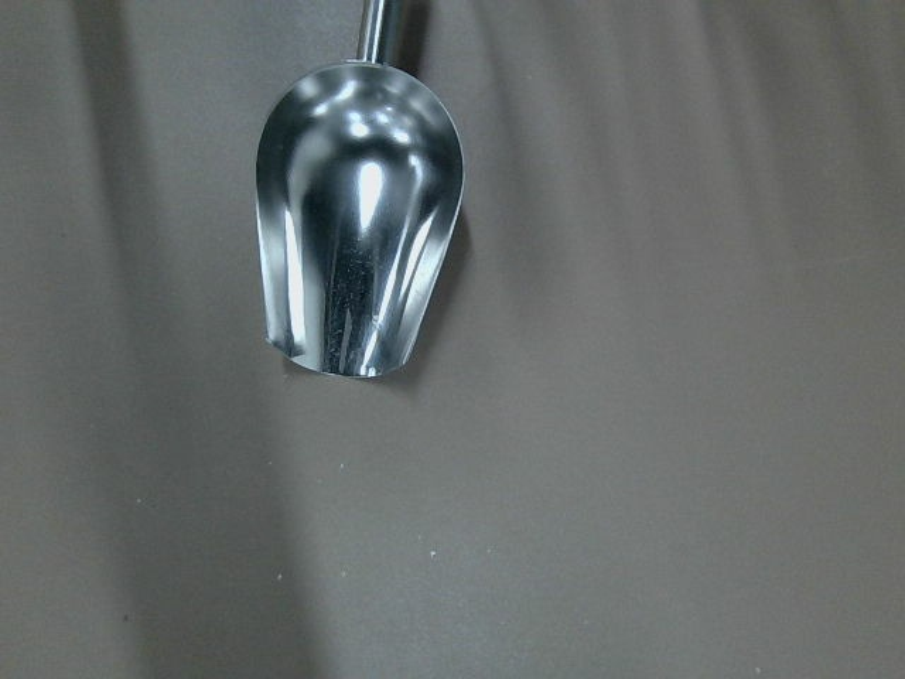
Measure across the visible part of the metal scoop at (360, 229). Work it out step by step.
True span ≈ 15.6 cm
Opposite edges: (360, 41), (360, 375)
Span in pixels = 375 − 41 = 334 px
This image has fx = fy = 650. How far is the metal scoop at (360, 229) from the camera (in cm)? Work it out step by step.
Depth = focal length × true span / span in pixels = 650 × 15.6 / 334 = 30.4 cm
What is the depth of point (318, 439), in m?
0.333
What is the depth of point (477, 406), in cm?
33.9
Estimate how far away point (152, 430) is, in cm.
32.8
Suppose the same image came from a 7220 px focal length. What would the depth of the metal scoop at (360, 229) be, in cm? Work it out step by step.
Depth = focal length × true span / span in pixels = 7220 × 15.6 / 334 = 337.2 cm
